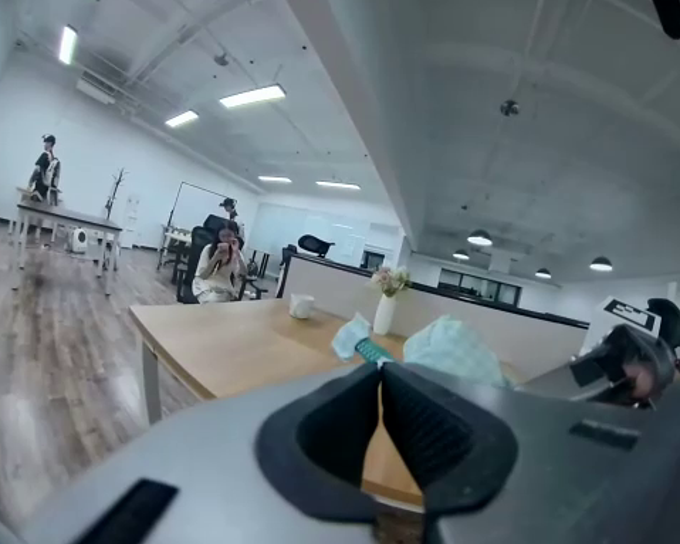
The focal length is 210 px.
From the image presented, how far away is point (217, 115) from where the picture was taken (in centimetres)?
372.2

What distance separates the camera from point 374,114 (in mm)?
1343

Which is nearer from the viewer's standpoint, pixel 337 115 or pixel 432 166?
pixel 337 115

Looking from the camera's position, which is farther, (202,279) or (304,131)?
(304,131)

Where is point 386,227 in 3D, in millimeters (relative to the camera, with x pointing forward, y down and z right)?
(5370, -1148, 1200)

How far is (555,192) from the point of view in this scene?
2617mm

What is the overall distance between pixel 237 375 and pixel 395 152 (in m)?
2.30

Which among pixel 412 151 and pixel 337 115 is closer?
pixel 412 151

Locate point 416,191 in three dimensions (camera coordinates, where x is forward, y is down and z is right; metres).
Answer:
(3.498, -1.460, 1.346)

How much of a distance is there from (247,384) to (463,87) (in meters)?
3.26

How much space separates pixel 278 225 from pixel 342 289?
534.0cm

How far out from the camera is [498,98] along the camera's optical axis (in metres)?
1.69

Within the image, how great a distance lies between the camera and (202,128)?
4.16 m

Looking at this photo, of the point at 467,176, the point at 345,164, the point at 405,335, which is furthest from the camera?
the point at 345,164

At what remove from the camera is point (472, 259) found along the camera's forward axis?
5.20 m

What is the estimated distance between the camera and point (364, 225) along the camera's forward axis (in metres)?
5.43

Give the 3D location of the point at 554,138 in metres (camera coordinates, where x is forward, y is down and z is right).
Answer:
(1.729, -1.863, 2.895)

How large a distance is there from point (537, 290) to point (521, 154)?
173.15 inches

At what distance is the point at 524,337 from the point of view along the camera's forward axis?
0.73 metres

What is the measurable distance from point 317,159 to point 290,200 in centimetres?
156.7

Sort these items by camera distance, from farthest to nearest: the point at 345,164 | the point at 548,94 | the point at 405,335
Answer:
the point at 345,164 → the point at 548,94 → the point at 405,335

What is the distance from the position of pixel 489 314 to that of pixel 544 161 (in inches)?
136.53

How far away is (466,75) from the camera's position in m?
1.62
